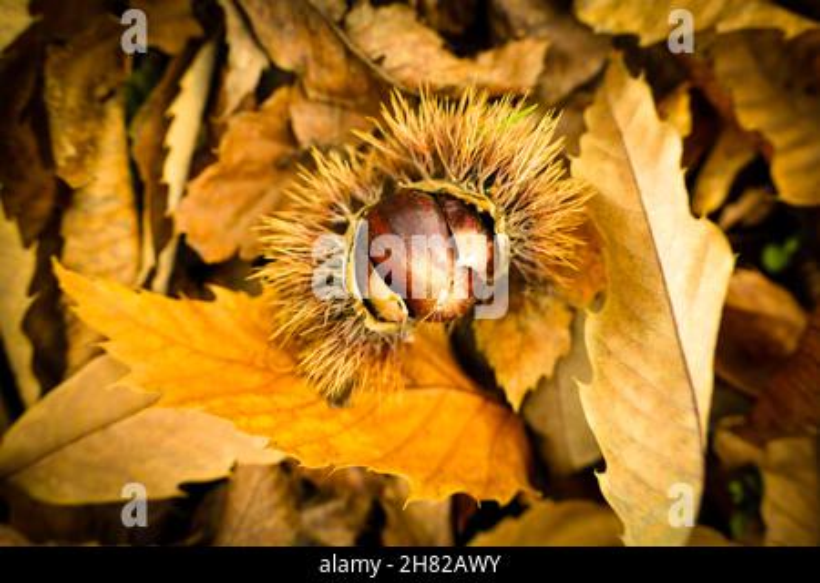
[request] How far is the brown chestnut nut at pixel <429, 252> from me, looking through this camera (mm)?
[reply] 254 mm.
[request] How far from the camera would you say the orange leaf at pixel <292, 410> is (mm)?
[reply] 261 mm.
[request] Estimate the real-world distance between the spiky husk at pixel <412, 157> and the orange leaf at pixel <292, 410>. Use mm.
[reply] 64 mm.
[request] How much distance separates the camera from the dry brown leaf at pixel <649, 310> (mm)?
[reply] 251 mm.
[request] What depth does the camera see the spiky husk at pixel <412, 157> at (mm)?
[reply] 267 mm.
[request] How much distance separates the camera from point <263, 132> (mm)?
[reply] 288 mm.
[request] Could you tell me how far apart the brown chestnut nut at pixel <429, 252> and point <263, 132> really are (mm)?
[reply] 61 mm.
